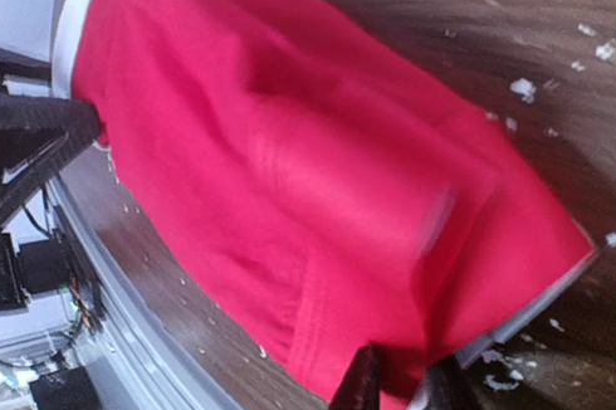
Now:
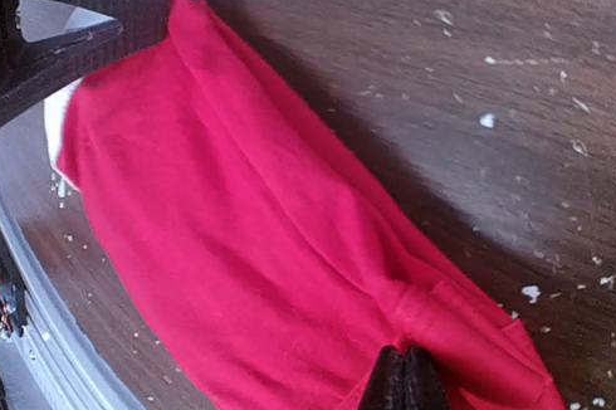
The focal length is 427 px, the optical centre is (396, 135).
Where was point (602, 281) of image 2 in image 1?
[599, 52]
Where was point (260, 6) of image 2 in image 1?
out of view
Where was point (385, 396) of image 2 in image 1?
on the gripper
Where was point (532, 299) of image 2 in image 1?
[524, 96]
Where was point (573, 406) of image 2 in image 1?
[610, 238]
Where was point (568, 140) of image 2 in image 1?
out of view
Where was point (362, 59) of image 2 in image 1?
out of view
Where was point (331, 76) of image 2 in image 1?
out of view
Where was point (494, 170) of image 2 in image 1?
out of view
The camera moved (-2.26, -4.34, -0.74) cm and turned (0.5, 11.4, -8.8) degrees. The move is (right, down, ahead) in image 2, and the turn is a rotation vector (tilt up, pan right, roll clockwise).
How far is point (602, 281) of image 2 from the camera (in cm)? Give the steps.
Same point in image 1: (599, 52)
Lens distortion: too large to triangulate
Depth by eye ~ 8.6 cm
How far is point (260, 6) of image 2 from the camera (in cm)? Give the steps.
Same point in image 1: out of view, so can't triangulate
Depth by eye ~ 13.0 cm
